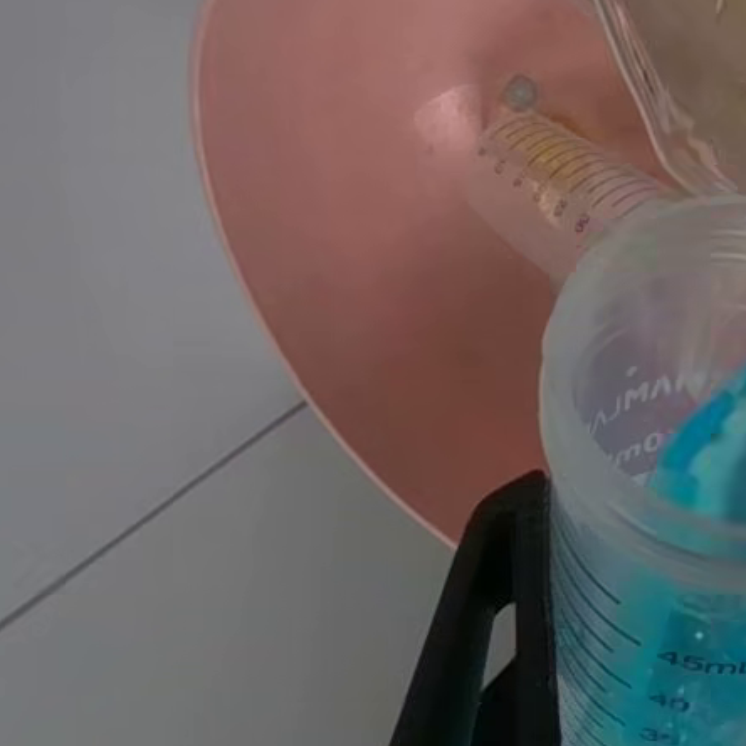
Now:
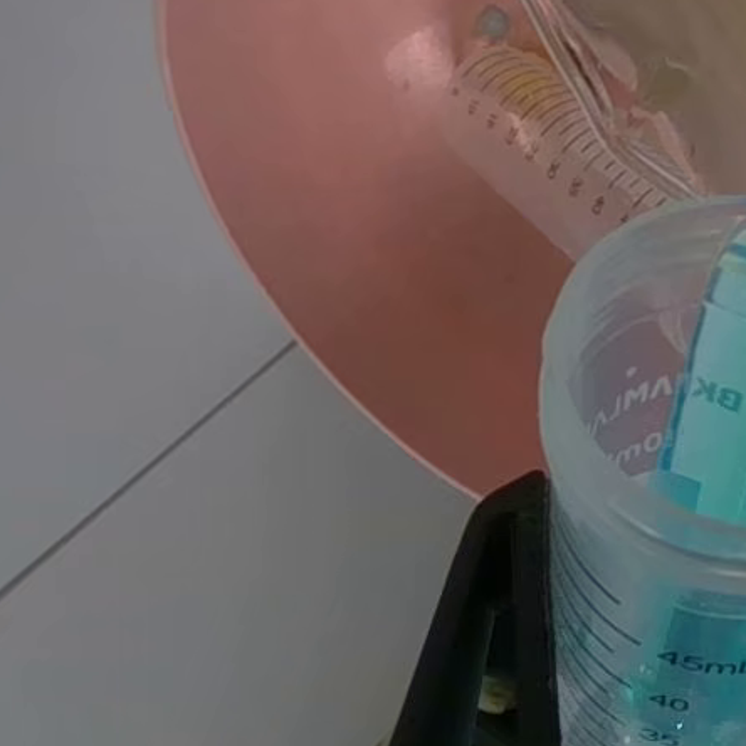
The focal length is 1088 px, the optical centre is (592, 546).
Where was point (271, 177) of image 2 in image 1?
[291, 226]
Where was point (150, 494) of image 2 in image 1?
[138, 550]
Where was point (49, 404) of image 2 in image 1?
[44, 449]
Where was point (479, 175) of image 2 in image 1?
[498, 238]
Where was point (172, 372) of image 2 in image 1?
[171, 426]
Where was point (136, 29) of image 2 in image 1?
[165, 82]
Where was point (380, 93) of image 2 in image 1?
[406, 151]
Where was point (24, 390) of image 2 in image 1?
[20, 433]
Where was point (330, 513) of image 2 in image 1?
[318, 582]
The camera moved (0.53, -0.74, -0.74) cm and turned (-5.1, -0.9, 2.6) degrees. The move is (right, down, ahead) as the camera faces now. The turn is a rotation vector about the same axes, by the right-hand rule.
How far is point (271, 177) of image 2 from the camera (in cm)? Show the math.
In image 1: (291, 226)
Lens distortion: small
Corrected for the turn = (291, 226) rotated by (5.1, 0.9, -2.6) degrees = (284, 134)
Parallax in y = 134 - 177 = -43 px
Pixels from centre = 134 - 546 = -412 px
Depth = (focal length × move down - pixels from centre × move ahead) / parallax = (1088 × (-0.74) - (-412) × (-0.74)) / (-43) = (-805.12 - 304.88) / (-43) = -1110 / (-43) = 25.8 cm
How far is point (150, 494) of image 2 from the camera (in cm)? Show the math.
In image 1: (138, 550)
Lens distortion: small
Corrected for the turn = (138, 550) rotated by (5.1, 0.9, -2.6) degrees = (155, 473)
Parallax in y = 473 - 494 = -21 px
Pixels from centre = 473 - 546 = -73 px
Depth = (focal length × move down - pixels from centre × move ahead) / parallax = (1088 × (-0.74) - (-73) × (-0.74)) / (-21) = (-805.12 - 54.02) / (-21) = -859.14 / (-21) = 40.9 cm
